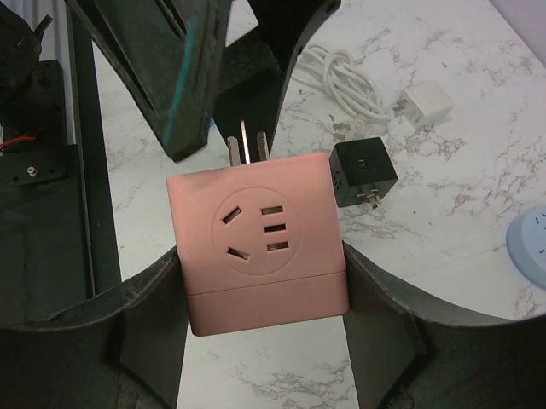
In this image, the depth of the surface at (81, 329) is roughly 5.9 cm.
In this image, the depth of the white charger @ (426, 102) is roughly 45.9 cm.
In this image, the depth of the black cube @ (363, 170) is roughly 37.3 cm.
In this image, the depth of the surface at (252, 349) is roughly 34.2 cm.
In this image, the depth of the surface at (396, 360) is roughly 7.9 cm.
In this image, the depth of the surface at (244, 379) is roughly 33.0 cm.
